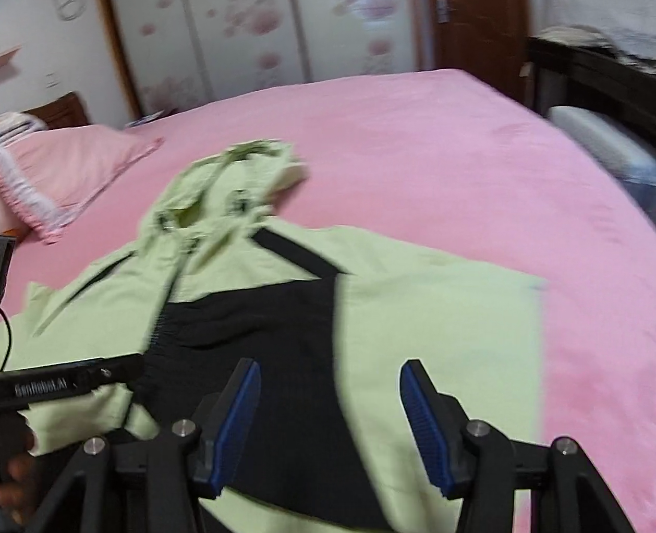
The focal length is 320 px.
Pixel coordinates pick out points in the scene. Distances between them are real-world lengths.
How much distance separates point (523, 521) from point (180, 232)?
1.575 feet

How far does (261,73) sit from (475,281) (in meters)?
2.09

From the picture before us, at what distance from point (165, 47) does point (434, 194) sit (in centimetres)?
232.0

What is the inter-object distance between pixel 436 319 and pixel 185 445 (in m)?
0.21

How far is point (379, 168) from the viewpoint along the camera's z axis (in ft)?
1.54

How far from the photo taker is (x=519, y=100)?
216.7cm

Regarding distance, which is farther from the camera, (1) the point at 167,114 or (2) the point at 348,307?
(1) the point at 167,114

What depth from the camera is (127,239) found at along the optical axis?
1.522 ft

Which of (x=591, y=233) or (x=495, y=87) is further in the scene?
(x=495, y=87)

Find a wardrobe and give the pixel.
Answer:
[245,12]

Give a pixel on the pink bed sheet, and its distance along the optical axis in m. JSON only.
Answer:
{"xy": [510, 174], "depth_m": 0.406}

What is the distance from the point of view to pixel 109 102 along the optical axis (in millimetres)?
1669

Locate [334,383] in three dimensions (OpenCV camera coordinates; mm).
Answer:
(5, 81, 211)

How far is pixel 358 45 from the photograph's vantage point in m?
1.63

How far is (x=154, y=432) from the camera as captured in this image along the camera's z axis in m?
0.21

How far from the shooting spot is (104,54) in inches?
58.44

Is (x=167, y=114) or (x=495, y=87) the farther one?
(x=495, y=87)

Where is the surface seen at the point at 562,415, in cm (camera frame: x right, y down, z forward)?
(17.3, 10.7, 16.7)

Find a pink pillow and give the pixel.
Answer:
(63, 174)

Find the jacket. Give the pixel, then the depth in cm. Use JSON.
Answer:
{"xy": [432, 319], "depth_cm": 23.4}

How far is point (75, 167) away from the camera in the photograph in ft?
2.28
